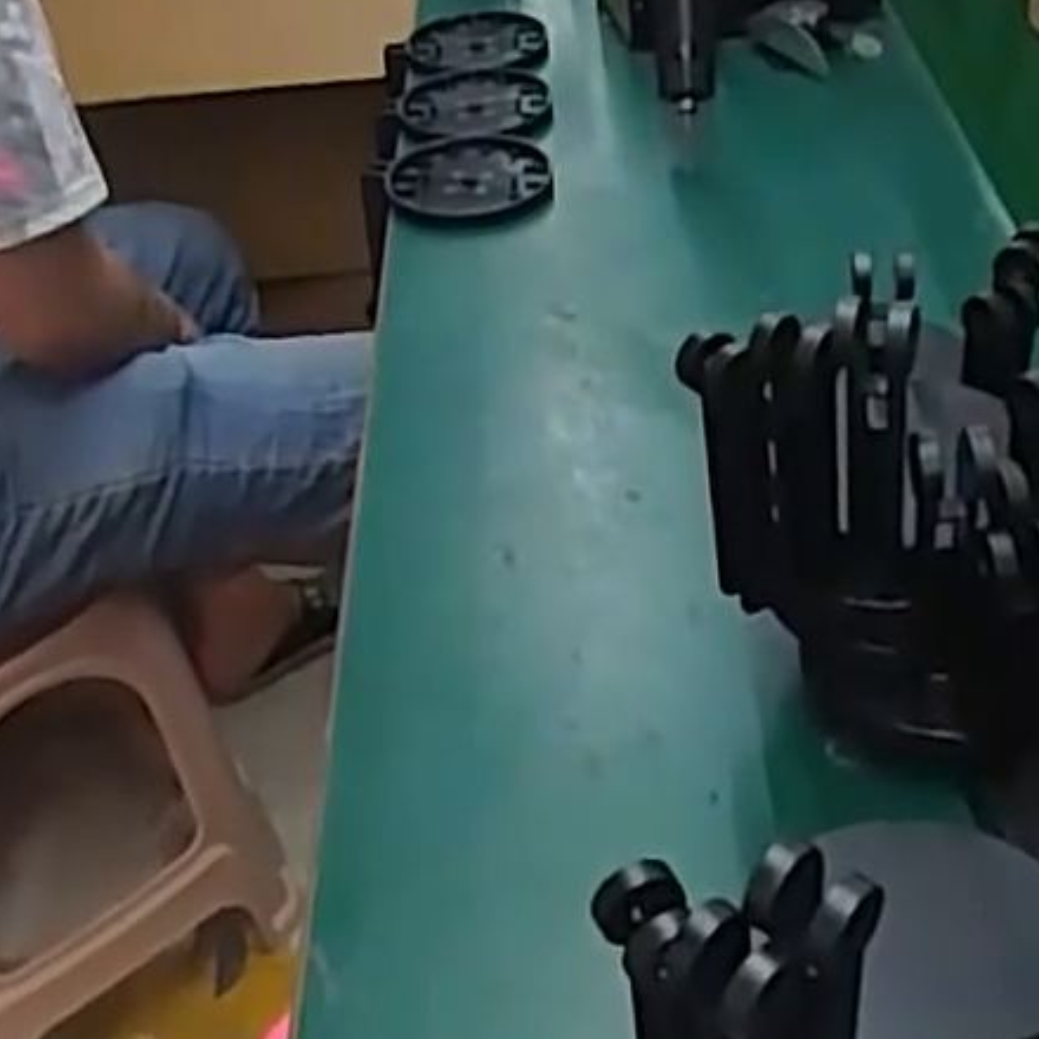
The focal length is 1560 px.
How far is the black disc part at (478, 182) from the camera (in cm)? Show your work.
Opposite edges: (382, 185), (554, 178)
Physical size ≈ 10.3 cm
Size in pixels = √((554 − 382)² + (185 − 178)²) = 172 px
Distance from the camera = focal length × physical size / size in pixels = 1560 × 10.3 / 172 = 93.4 cm
